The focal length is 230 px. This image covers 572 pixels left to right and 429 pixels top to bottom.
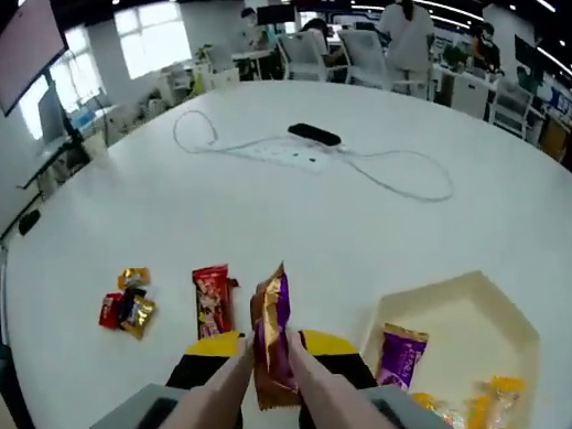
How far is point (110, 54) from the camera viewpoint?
9.005 ft

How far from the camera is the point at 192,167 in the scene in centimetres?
40.2

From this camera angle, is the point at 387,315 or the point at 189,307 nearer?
the point at 387,315

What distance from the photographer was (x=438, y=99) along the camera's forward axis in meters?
2.026

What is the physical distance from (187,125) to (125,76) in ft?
15.174

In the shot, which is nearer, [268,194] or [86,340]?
[86,340]

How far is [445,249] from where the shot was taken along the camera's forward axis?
0.728 feet

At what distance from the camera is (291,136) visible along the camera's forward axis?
0.445 meters

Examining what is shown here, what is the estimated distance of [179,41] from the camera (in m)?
3.768

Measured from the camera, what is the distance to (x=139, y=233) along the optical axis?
288 mm

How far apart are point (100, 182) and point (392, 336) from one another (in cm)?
63.1

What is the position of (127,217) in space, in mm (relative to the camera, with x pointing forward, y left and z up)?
(318, 258, -3)

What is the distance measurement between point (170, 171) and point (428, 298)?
0.447 m

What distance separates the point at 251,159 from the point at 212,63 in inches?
146.13

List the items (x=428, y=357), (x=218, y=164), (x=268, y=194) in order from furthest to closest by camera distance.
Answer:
1. (x=218, y=164)
2. (x=268, y=194)
3. (x=428, y=357)

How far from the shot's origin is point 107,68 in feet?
9.310

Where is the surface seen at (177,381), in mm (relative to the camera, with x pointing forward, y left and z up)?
(56, 35, -54)
